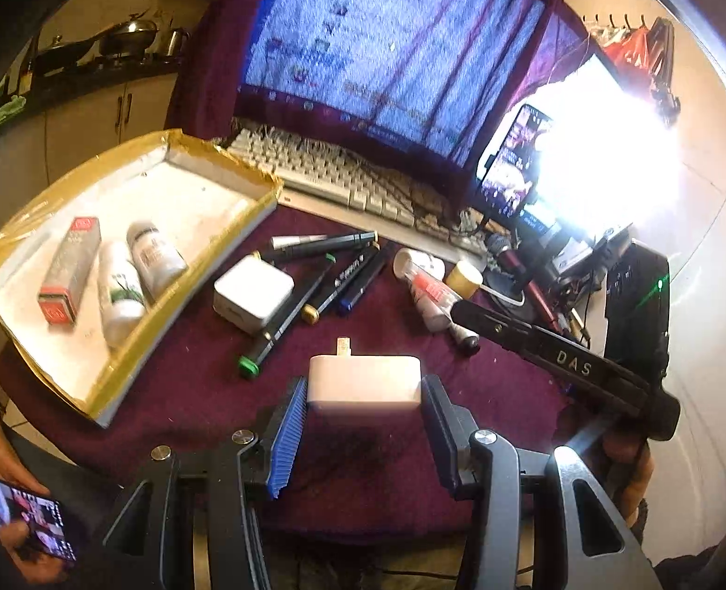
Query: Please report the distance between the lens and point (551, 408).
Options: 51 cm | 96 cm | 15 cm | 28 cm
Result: 28 cm
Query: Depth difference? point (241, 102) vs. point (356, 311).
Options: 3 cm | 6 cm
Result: 6 cm
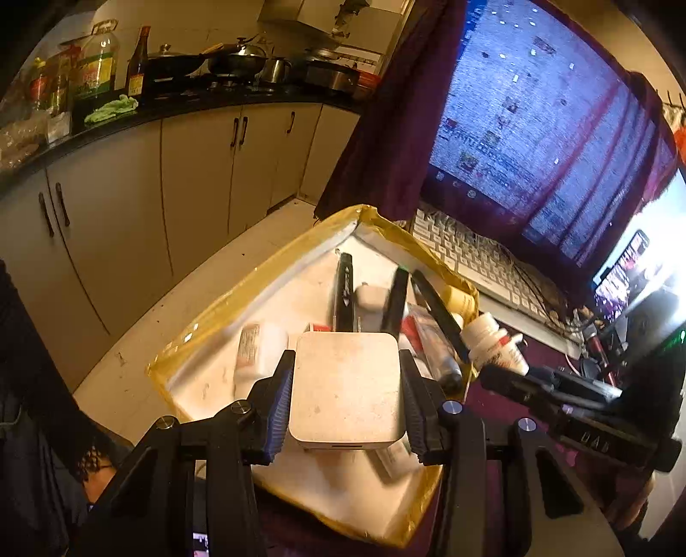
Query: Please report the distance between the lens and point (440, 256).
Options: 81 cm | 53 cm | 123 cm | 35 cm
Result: 35 cm
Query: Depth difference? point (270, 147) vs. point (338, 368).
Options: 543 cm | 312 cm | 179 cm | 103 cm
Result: 103 cm
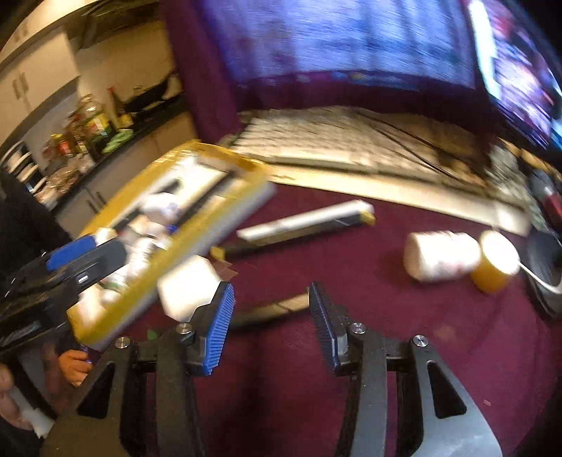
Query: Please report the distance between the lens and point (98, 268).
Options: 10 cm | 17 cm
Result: 10 cm
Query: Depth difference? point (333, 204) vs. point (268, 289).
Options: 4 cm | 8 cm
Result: 4 cm
